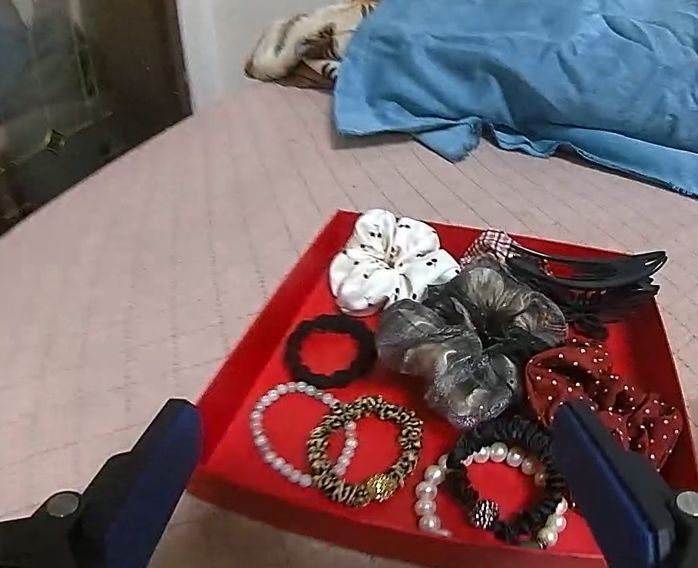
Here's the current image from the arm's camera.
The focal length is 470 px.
### Can you tell if the red dotted scrunchie near <607, 393> is closer to the camera than the white spotted scrunchie near <392, 258>? Reply YES or NO.
YES

### distance from camera to the surface at <197, 323>, in cm? Digits only.
31.1

### Checking: how far is the grey sheer scrunchie near <461, 351> from my camera right now, in cm? Digits only.
21.5

